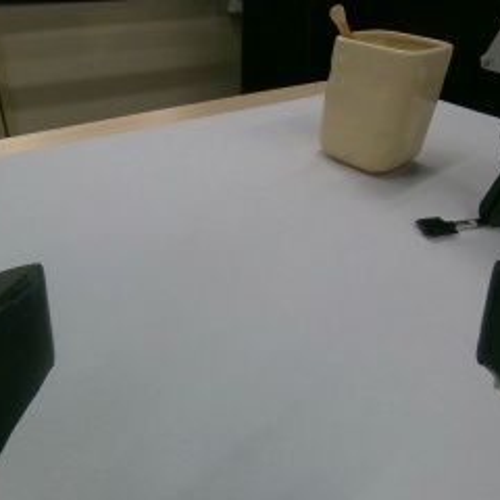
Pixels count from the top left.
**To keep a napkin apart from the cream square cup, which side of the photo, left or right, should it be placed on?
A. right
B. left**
B.

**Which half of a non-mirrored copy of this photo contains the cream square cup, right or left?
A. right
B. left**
A.

